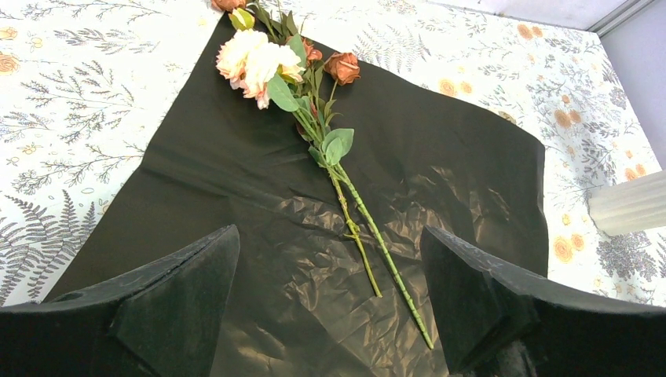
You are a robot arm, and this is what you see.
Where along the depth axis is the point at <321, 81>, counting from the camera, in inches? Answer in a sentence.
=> It's 18.3 inches away.
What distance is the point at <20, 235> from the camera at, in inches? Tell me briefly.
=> 11.9 inches, roughly.
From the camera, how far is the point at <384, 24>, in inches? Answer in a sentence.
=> The camera is 21.8 inches from the point at <384, 24>.
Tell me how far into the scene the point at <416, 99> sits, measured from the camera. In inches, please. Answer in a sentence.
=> The camera is 20.2 inches from the point at <416, 99>.
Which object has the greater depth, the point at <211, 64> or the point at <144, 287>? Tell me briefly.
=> Looks like the point at <211, 64>.
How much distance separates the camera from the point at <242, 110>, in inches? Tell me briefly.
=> 16.2 inches from the camera.
